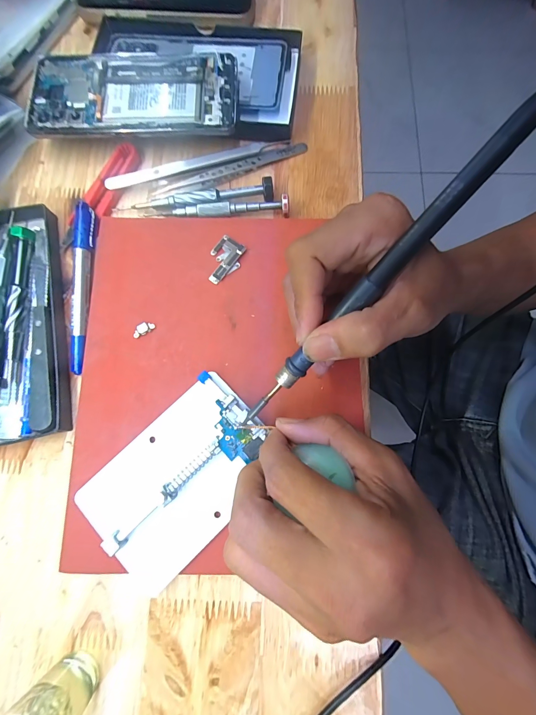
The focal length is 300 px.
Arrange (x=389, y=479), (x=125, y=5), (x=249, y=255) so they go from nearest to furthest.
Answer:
1. (x=389, y=479)
2. (x=249, y=255)
3. (x=125, y=5)

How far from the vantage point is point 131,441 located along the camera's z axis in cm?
19.8

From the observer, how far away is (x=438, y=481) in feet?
1.101

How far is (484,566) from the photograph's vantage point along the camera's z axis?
28.6cm

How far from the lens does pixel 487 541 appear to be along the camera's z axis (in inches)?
11.77

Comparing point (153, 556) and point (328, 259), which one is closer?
point (328, 259)

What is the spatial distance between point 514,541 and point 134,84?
20.86 inches

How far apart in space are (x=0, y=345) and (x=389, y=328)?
0.252 metres

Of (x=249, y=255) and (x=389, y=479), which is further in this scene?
(x=249, y=255)

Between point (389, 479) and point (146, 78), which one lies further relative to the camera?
point (146, 78)

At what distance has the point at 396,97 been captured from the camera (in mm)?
1109

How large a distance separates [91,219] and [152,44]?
18.4cm

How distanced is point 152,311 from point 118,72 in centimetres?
19.5

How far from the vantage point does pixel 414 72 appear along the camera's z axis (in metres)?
1.125

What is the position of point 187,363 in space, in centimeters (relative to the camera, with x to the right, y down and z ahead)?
(-5.8, 0.4, 21.2)

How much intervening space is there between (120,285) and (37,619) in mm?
224

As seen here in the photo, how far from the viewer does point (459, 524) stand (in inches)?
11.83

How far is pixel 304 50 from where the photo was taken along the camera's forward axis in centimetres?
27.5

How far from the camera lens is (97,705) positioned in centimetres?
17.6

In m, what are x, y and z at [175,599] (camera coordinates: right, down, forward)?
(-0.058, 0.152, 0.188)

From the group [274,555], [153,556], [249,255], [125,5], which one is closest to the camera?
[274,555]

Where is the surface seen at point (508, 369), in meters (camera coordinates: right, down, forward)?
(0.276, 0.014, 0.342)

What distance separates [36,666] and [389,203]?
1.082 ft
